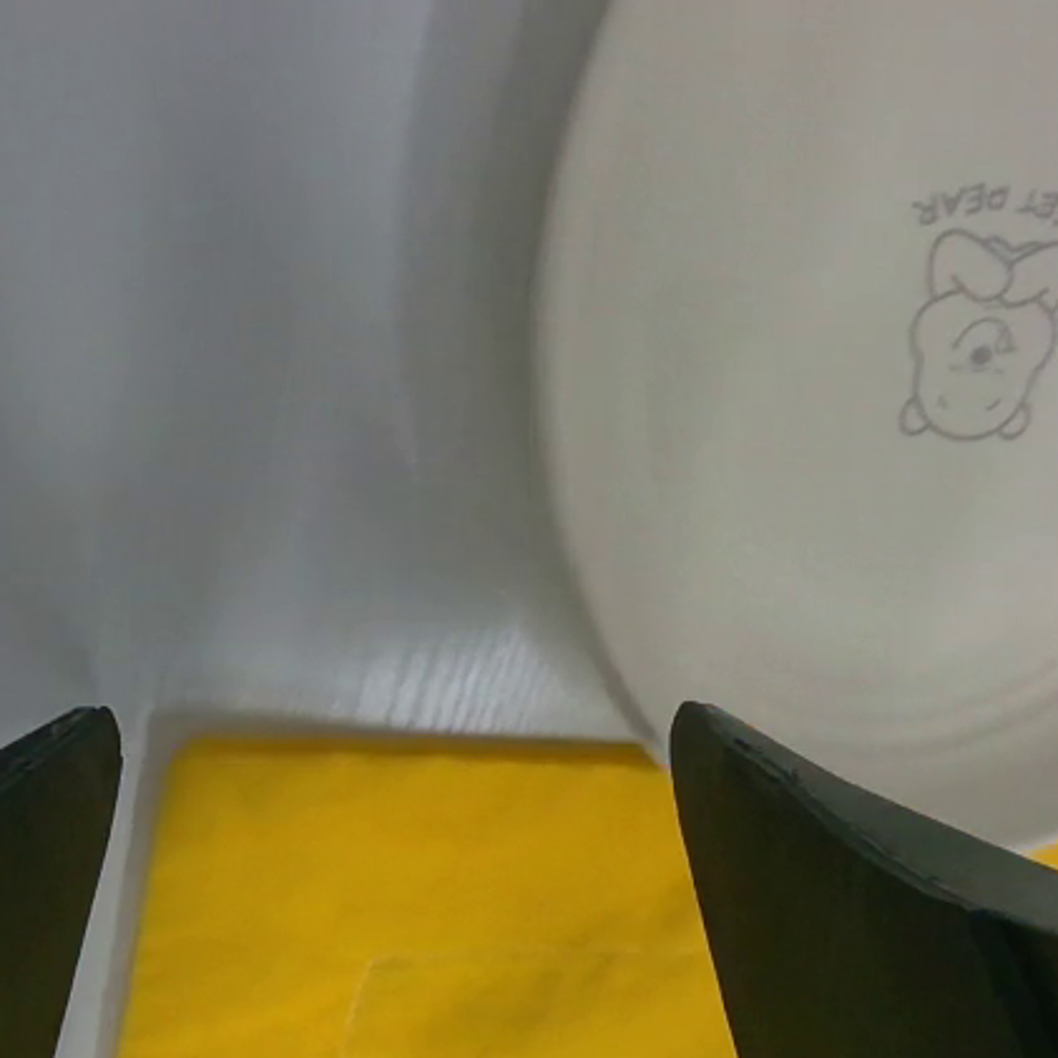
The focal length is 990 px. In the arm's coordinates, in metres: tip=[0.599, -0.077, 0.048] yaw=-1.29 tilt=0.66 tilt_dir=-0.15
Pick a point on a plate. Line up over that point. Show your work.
Plate: at (855, 353)
Where the gripper would land: (363, 695)
Error right in the image ≈ 0.086 m
Error up in the image ≈ 0.053 m
Image right, in the arm's axes = (cos(yaw), sin(yaw)) = (cos(-1.29), sin(-1.29)) = (0.277, -0.961)
Image up, in the arm's axes = (-sin(yaw), cos(yaw)) = (0.961, 0.277)
Move = error right * image right + error up * image up = 0.086 * (0.277, -0.961) + 0.053 * (0.961, 0.277) = (0.075, -0.068) m
Goal = tip + move = (0.599, -0.077) + (0.075, -0.068) = (0.674, -0.145) m
Distance to move = sqrt(0.075^2 + (-0.068)^2) = 0.101 m
Already lined up (within 0.02 m)? 0.101 >= 0.02, so no
